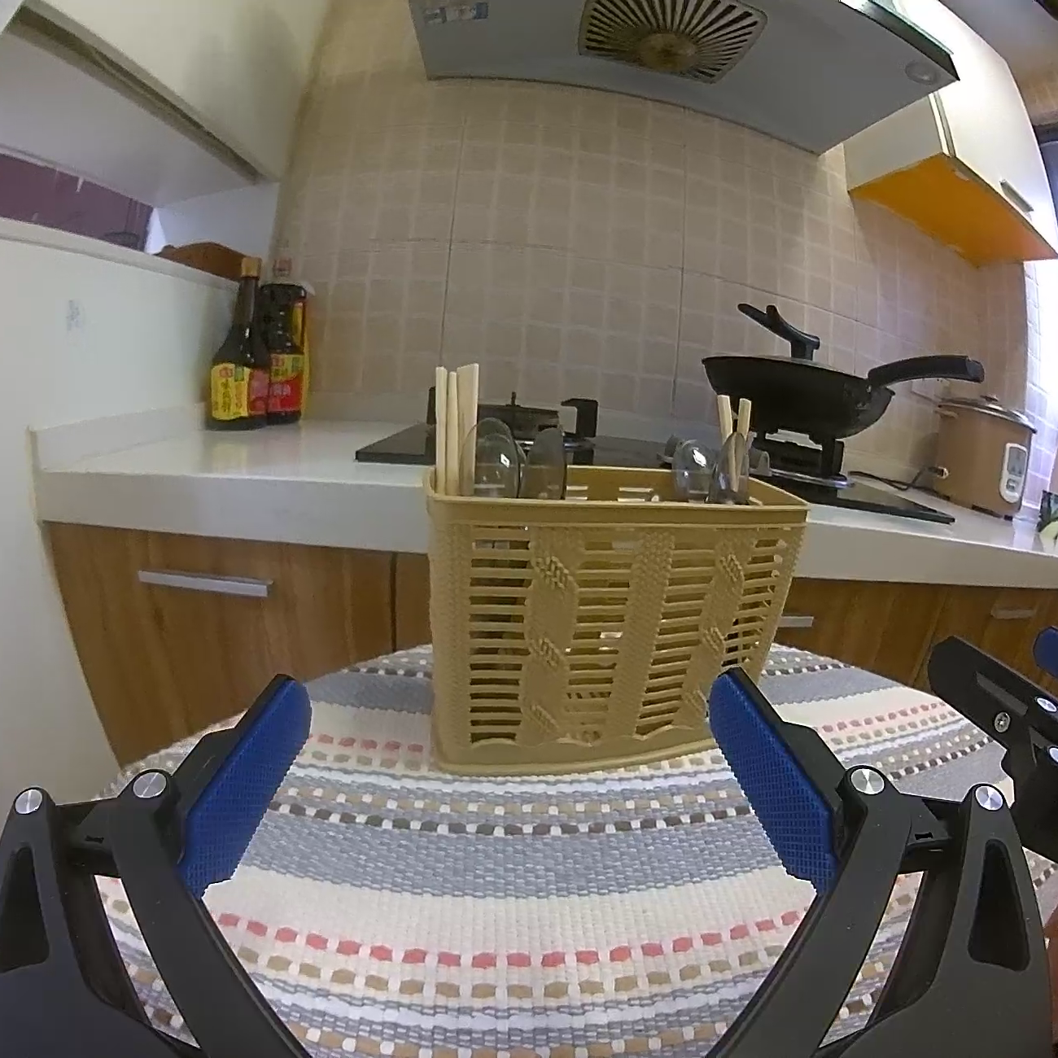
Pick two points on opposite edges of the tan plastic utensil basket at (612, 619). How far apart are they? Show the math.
Real size ≈ 15.7 cm
Edge pixels: (616, 468), (621, 759)
Apparent size = √((621 − 616)² + (759 − 468)²) = 291 px
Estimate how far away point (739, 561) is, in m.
0.217
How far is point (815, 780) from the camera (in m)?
0.067
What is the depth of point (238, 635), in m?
0.393
